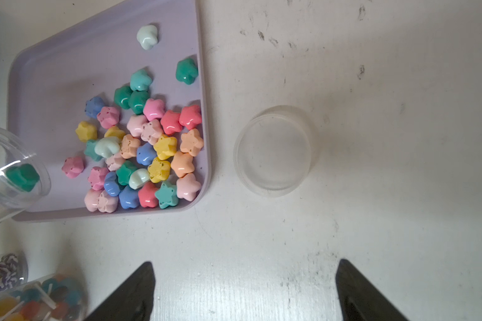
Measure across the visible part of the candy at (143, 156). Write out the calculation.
Real size ≈ 2.2 cm
Edges: (139, 163), (152, 145)
Apparent size = √((152 − 139)² + (163 − 145)²) = 22 px
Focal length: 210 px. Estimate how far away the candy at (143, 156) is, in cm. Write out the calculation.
Distance from the camera = focal length × real size / apparent size = 210 × 2.2 / 22 = 21.0 cm
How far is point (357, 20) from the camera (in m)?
0.171
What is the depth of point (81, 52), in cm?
27.5
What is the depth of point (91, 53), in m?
0.268
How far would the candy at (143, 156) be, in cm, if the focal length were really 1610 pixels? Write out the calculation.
Distance from the camera = focal length × real size / apparent size = 1610 × 2.2 / 22 = 161.0 cm
